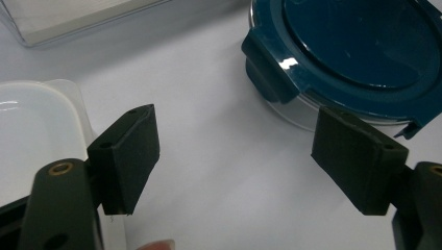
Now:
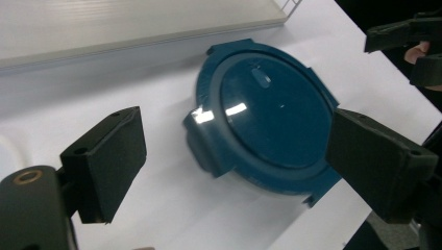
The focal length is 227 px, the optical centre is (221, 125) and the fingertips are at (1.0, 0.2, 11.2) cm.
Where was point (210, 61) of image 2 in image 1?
out of view
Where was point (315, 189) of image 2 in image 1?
[418, 113]
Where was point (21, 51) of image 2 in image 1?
[66, 18]
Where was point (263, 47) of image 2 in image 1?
out of view
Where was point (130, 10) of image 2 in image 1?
out of view
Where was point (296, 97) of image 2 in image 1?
[378, 7]
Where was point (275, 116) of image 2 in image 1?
[354, 30]
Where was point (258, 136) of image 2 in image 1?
[335, 52]
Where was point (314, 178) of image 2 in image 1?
[415, 100]
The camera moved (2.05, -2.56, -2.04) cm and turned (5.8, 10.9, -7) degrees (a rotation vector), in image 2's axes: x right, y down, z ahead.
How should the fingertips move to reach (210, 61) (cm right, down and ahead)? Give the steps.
In image 1: out of view, so can't triangulate
Estimated depth ≈ 18.8 cm
Right of the camera = (x − centre x) × depth ÷ focal length = (210 − 221) × 18.8 ÷ 227 = -0.9 cm
Down from the camera = (y − centre y) × depth ÷ focal length = (61 − 125) × 18.8 ÷ 227 = -5.3 cm
Offset = (right, down, depth) − fingertips = (-0.9, -5.3, 18.8) − (1.0, 0.2, 11.2) = (-1.9, -5.5, 7.6) cm
Would the fingertips close on that exact spot? no
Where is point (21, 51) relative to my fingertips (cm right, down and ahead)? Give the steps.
In image 1: (66, 18)
Lens distortion: small
Corrected for the turn = (66, 18) rotated by (-5.8, -10.9, 7) degrees = (19, 8)
Disparity in y = 8 − 51 = -43 px
Pixels from centre = 8 − 125 = -117 px
Depth = (focal length × move down − pixels from centre × move ahead) ÷ disparity = (227 × (-2.56) − (-117) × (-2.04)) ÷ (-43) = (-581.12 − 238.68) ÷ (-43) = -819.8 ÷ (-43) = 19.1 cm
Right of the camera ≈ -17.0 cm
Down from the camera ≈ -6.3 cm
Offset = (right, down, depth) − fingertips = (-17.0, -6.3, 19.1) − (1.0, 0.2, 11.2) = (-18.0, -6.5, 7.9) cm
Would the fingertips close on that exact spot? no
